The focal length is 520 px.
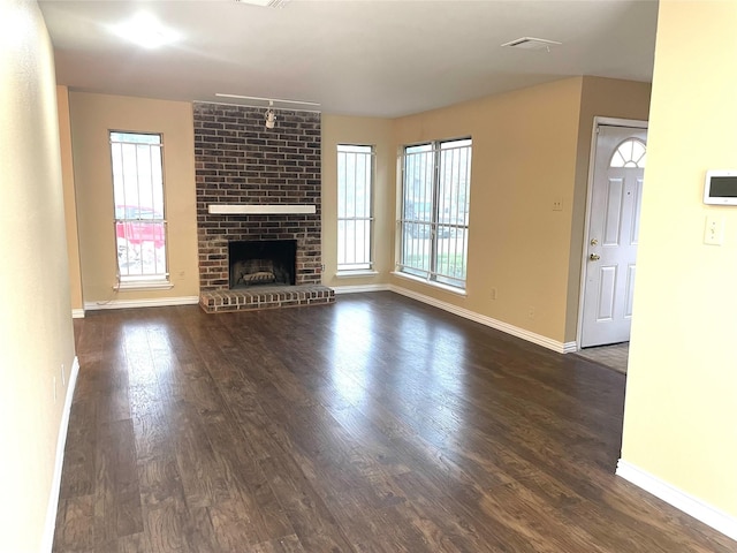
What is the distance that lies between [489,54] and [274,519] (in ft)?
10.9

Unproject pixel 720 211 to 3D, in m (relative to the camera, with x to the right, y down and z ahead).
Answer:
(1.48, -0.27, 2.20)

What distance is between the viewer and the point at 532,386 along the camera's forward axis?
12.7 feet

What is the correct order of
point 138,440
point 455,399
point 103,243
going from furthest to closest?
point 103,243 > point 455,399 > point 138,440

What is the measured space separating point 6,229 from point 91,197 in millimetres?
4848

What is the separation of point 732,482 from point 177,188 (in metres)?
5.95

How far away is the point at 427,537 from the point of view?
7.08ft

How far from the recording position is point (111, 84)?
5230 mm

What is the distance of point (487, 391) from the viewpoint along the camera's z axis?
375cm

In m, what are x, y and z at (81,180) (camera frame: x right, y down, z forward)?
(-3.24, -1.08, 5.90)

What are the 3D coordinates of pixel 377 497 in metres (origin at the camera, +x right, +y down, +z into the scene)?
(0.04, 1.03, 2.44)

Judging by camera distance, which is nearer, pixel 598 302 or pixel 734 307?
pixel 734 307

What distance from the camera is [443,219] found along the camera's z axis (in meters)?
6.55

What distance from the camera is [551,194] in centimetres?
475

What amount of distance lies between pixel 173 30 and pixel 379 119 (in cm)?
421

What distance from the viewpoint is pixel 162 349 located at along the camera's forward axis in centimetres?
463

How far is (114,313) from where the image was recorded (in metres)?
5.94

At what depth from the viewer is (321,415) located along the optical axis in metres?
3.31

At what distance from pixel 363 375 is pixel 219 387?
1075 millimetres

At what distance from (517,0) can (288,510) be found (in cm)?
278

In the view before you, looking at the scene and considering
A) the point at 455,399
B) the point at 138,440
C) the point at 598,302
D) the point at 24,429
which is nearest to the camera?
the point at 24,429

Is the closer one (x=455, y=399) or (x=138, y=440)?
(x=138, y=440)

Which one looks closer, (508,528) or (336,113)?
(508,528)
